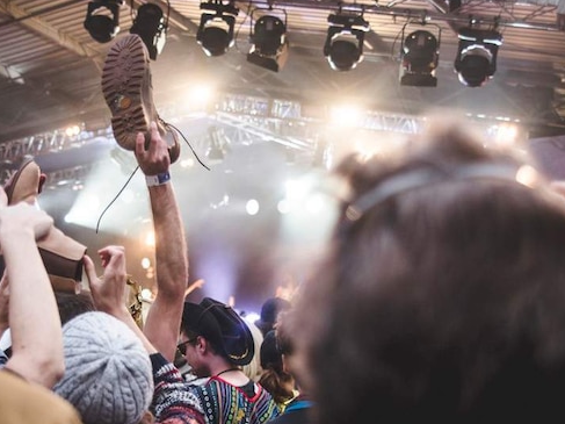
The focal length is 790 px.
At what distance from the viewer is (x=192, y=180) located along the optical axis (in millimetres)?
19053

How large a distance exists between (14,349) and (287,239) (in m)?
17.3

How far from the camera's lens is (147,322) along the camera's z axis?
2623mm

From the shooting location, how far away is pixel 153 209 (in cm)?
256

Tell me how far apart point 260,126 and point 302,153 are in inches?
83.0

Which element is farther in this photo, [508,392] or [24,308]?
[24,308]

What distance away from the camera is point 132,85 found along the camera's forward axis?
2.61 meters

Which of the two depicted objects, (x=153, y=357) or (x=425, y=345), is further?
(x=153, y=357)

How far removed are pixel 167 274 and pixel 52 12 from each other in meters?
7.16

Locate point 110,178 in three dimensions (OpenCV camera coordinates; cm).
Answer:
(-382, -75, 1751)

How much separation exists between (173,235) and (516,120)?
6593 millimetres

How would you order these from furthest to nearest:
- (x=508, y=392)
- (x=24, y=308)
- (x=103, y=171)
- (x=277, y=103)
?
(x=103, y=171) > (x=277, y=103) > (x=24, y=308) > (x=508, y=392)

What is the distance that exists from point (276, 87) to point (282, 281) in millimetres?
9202

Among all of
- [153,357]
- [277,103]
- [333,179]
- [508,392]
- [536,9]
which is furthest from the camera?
[277,103]

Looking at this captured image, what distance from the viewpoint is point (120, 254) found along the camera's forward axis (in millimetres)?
2280

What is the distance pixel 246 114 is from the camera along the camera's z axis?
997cm

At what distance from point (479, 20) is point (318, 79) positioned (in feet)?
8.77

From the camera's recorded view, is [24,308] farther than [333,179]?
Yes

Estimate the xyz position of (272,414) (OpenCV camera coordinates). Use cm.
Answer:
(-5, 103, 396)

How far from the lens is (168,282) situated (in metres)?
2.59

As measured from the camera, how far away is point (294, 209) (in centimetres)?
1855

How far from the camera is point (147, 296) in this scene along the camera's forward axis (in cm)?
1001

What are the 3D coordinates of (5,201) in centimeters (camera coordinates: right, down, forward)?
(-70, -3, 197)
